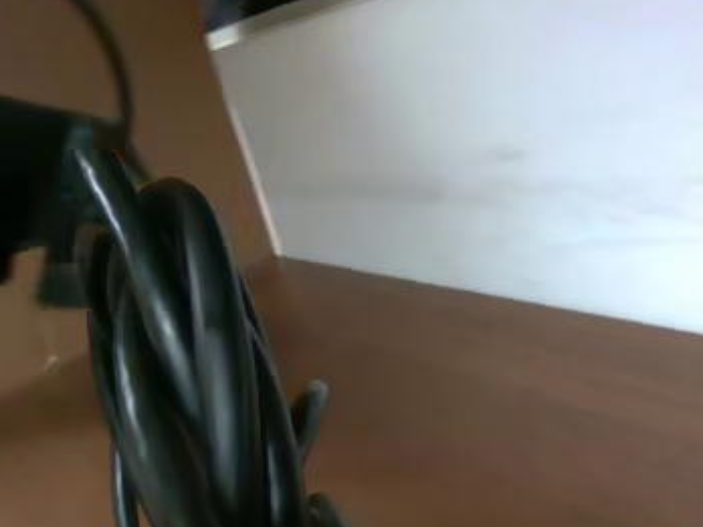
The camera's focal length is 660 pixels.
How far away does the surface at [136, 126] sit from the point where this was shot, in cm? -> 94.7 centimetres
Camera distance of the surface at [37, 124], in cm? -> 20.0 centimetres
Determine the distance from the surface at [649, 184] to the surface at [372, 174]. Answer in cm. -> 36.5 centimetres
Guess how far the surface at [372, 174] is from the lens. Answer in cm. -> 89.3 centimetres
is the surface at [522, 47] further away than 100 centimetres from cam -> no
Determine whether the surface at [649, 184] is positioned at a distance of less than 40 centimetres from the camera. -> no
